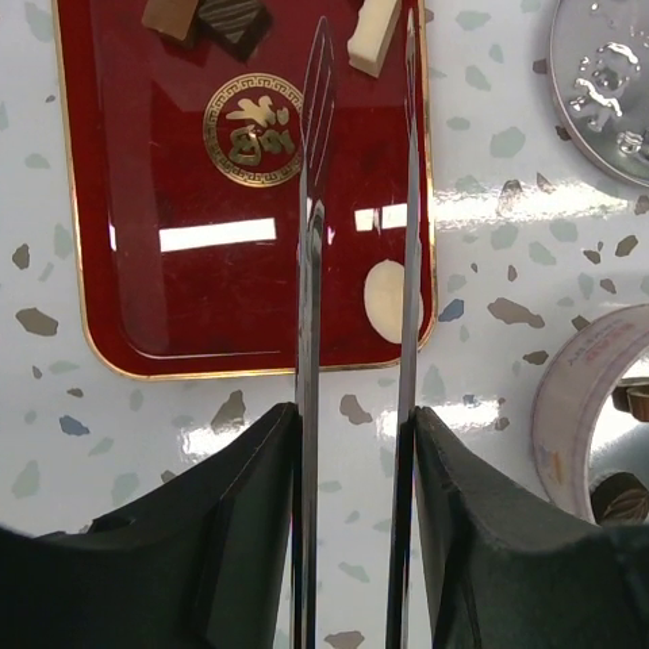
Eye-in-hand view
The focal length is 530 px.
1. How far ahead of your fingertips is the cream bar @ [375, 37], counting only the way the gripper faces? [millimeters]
179 millimeters.
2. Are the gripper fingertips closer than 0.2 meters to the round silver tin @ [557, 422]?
Yes.
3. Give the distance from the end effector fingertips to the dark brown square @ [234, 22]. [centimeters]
19.9 centimeters.
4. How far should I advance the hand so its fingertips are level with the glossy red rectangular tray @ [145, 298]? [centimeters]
10.7 centimeters.
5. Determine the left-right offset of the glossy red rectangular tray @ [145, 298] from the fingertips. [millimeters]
Left 111 millimeters.
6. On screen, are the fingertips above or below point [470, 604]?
Above.
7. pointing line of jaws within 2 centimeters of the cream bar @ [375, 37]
No.
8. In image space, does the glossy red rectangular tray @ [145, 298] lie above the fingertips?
Yes.
